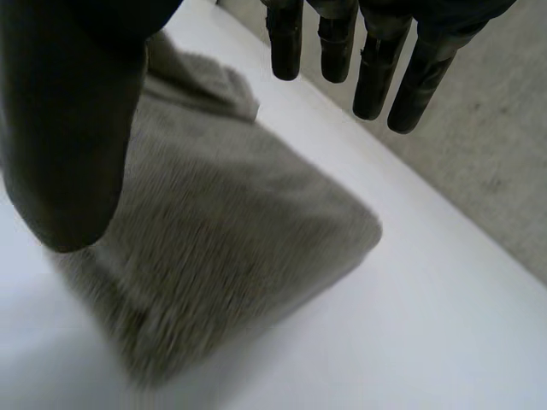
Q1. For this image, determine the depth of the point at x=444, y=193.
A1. 62.1 cm

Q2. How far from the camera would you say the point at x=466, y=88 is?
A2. 57.6 cm

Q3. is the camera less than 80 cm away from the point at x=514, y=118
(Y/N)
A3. Y

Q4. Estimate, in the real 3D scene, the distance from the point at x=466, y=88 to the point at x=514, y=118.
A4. 9.1 cm

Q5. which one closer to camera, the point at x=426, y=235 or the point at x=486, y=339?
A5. the point at x=486, y=339

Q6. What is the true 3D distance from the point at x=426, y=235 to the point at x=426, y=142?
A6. 27.5 cm

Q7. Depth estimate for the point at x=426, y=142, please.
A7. 62.7 cm

